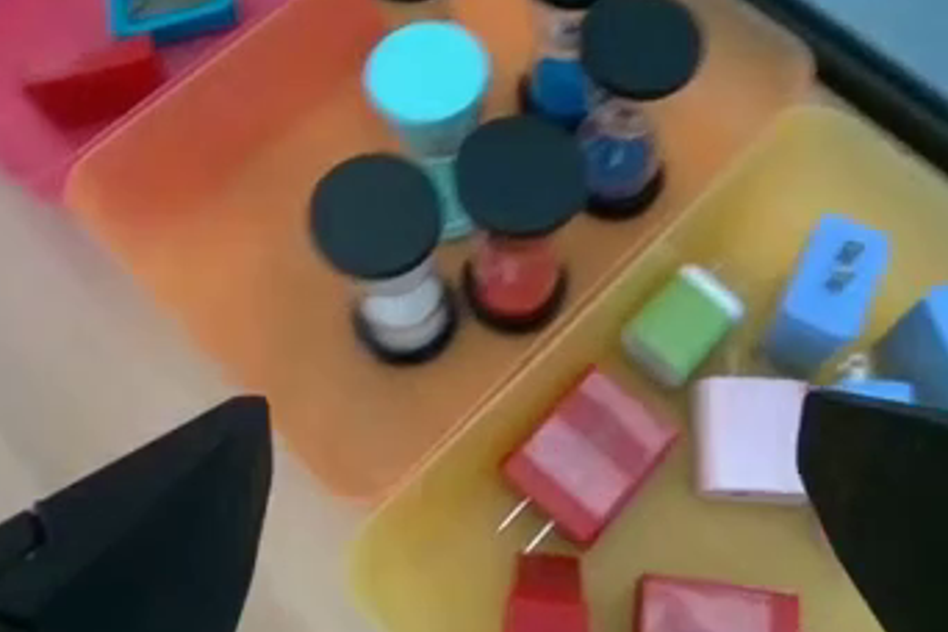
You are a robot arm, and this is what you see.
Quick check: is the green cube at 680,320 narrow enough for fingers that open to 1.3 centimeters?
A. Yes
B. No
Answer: B. No
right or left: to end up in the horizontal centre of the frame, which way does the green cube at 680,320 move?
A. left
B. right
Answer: A. left
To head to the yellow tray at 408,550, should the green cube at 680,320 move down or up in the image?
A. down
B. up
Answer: A. down
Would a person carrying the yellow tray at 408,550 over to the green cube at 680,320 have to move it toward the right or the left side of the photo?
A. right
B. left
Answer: A. right
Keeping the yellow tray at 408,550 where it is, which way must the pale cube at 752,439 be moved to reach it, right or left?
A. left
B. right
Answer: A. left
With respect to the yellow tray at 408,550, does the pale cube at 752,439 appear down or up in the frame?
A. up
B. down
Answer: A. up
